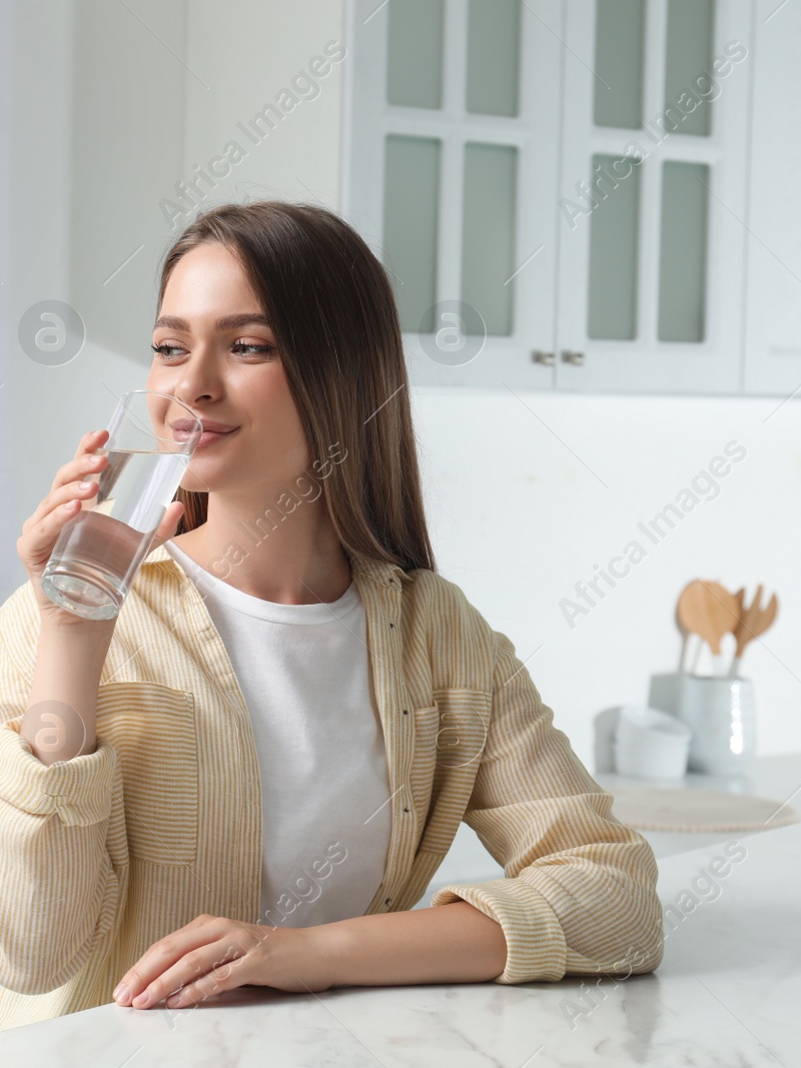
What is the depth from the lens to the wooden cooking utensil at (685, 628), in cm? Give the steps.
Edge pixels: (691, 581), (679, 674)
True size across the line of sight ≈ 18.4 cm
Size in the image = sqrt((691 - 679)^2 + (674 - 581)^2) = 94 px
Focal length ≈ 1500 px
Depth = focal length * true size / size in the image = 1500 * 18.4 / 94 = 293.6 cm
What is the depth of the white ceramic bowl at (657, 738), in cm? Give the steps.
Edge pixels: (614, 742), (690, 742)
True size across the line of sight ≈ 14.0 cm
Size in the image = 690 - 614 = 76 px
Depth = focal length * true size / size in the image = 1500 * 14.0 / 76 = 276.3 cm
